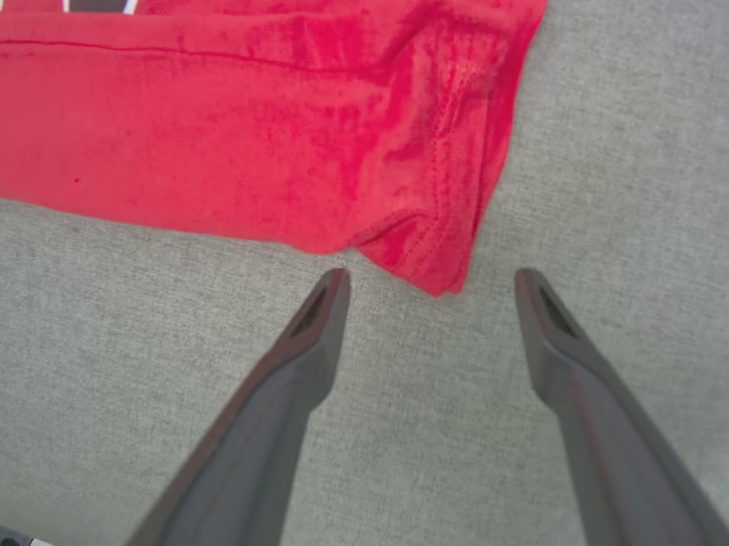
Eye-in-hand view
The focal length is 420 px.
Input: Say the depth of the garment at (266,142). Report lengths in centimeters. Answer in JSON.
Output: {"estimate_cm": 15.1}
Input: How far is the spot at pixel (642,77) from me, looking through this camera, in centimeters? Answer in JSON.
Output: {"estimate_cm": 13.5}
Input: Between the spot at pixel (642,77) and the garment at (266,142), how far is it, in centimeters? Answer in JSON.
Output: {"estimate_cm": 13.8}
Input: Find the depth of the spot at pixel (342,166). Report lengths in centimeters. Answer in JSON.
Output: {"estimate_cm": 14.7}
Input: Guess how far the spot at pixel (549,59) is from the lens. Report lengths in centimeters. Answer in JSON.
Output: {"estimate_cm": 13.9}
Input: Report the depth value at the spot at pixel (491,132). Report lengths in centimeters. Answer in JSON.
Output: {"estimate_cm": 13.9}
